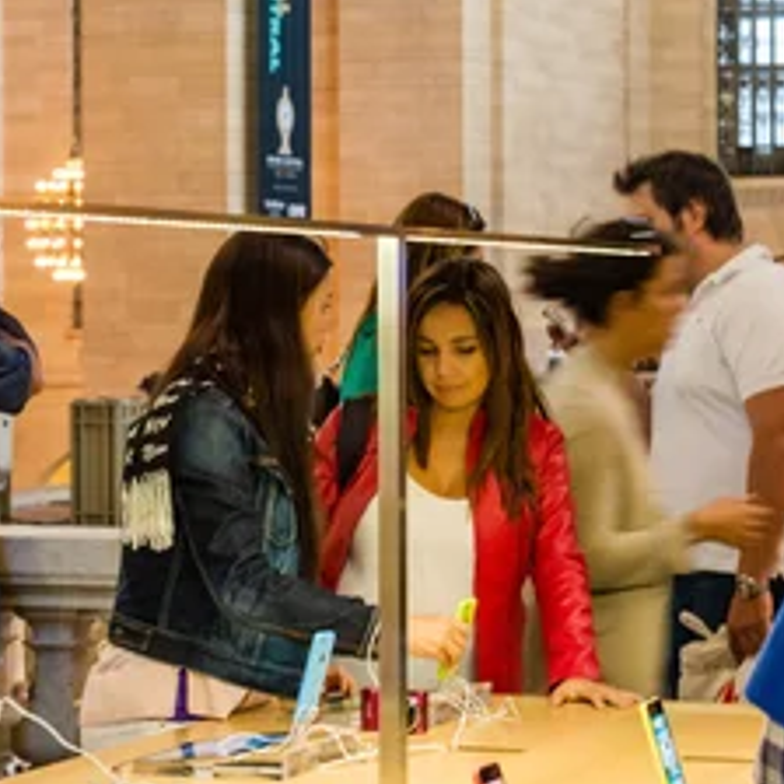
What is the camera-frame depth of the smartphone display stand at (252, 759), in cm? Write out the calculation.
Edge pixels: (141, 758), (343, 758)
Real size across the view ≈ 28.1 cm
Apparent size = 343 − 141 = 202 px
Focal length ≈ 2770 px
Distance = focal length × real size ÷ apparent size = 2770 × 28.1 ÷ 202 = 385.3 cm
